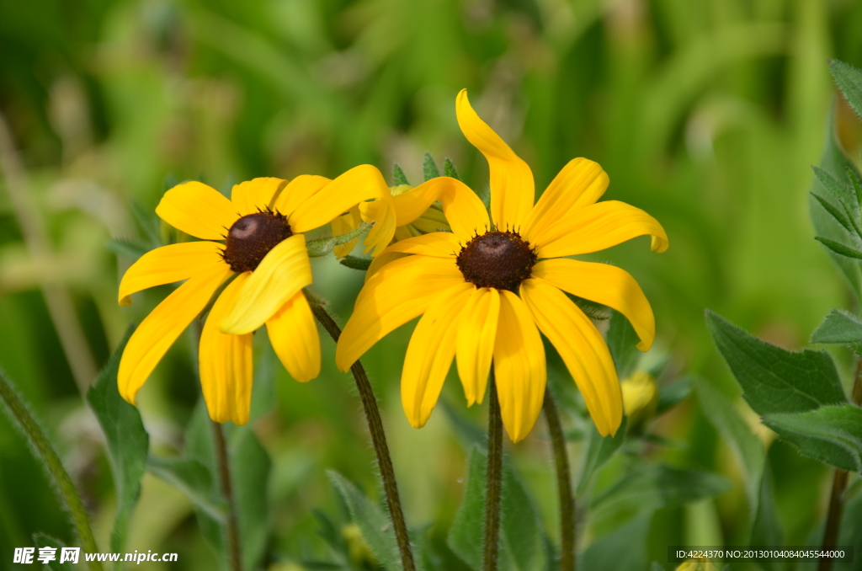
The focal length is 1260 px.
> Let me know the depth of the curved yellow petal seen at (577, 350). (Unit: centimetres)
25.4
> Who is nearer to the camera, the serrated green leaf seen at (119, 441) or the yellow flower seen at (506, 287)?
yellow flower
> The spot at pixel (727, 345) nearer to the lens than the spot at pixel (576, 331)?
No.
